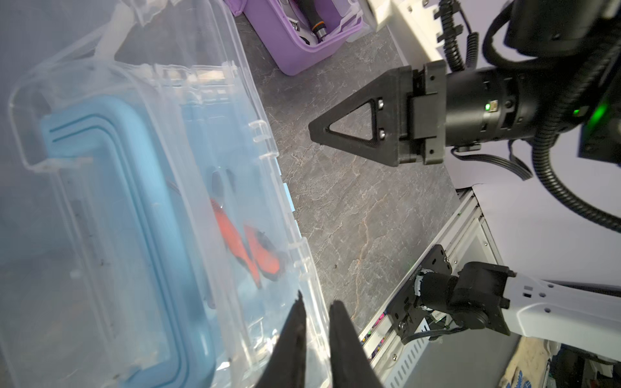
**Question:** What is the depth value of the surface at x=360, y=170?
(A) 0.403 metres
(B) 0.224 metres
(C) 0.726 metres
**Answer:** (A)

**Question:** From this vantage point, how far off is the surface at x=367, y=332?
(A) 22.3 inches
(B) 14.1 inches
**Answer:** (B)

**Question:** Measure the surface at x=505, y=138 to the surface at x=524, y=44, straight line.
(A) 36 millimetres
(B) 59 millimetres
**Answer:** (B)

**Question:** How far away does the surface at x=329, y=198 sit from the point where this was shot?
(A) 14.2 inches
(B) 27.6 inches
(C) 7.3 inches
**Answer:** (A)

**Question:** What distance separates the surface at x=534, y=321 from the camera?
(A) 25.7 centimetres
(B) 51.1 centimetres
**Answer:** (A)

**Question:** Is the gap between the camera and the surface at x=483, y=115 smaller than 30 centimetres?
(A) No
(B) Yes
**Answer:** (B)

